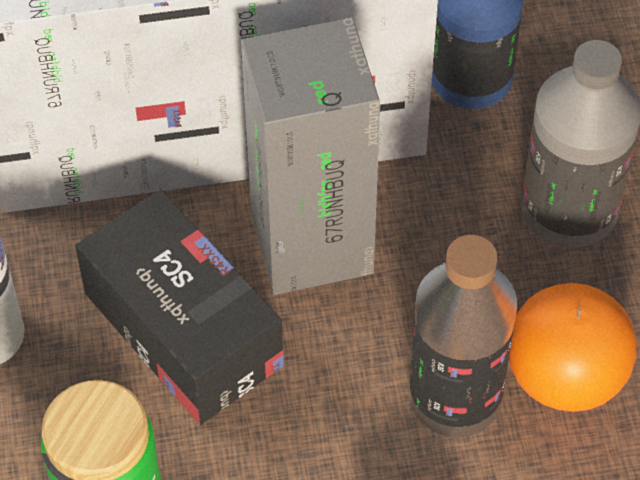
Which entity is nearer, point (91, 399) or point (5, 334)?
point (91, 399)

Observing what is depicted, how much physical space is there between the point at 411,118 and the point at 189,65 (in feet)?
0.58

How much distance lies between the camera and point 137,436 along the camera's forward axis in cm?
115.6

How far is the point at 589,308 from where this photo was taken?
4.143ft

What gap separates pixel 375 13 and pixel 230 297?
20.7 cm

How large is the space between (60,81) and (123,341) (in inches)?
7.30

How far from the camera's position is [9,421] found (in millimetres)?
1306

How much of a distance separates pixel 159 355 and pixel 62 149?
0.16 m

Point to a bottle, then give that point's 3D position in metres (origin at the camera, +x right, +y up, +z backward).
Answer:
(581, 149), at (0.170, 0.059, -1.278)

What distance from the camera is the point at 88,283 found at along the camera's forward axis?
133.3cm

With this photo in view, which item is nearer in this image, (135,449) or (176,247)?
(135,449)

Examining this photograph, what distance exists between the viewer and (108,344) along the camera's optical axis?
1337 millimetres

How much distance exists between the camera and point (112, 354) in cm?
133.3

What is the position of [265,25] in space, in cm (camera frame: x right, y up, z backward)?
(-3.5, 13.8, -126.5)

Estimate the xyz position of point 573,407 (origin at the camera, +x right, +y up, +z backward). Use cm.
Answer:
(16.4, -10.8, -127.3)

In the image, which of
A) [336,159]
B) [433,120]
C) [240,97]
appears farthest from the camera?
[433,120]

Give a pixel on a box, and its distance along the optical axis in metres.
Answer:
(312,153), 1.225 metres

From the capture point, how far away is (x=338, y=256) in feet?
4.38

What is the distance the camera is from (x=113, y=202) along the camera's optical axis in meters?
1.40
